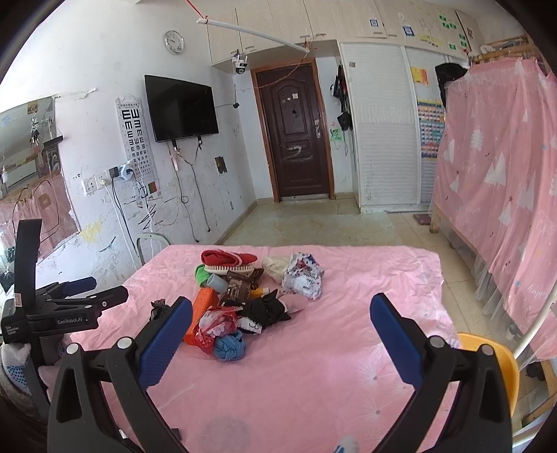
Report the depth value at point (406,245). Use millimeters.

1631 millimeters

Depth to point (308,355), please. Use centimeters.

20 centimeters

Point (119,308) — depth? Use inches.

12 inches

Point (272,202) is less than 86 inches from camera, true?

No

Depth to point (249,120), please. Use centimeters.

264 centimeters

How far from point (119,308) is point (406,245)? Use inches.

76 inches

